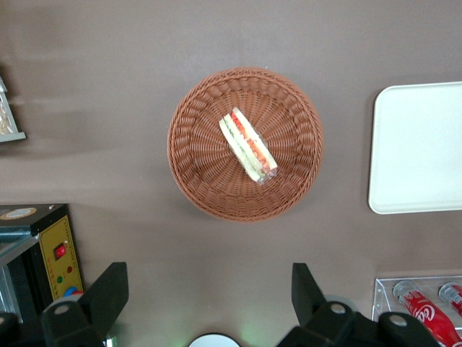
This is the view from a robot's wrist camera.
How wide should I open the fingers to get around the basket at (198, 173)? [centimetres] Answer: About 28.9 cm across.
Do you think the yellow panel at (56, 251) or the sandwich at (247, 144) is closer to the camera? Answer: The sandwich.
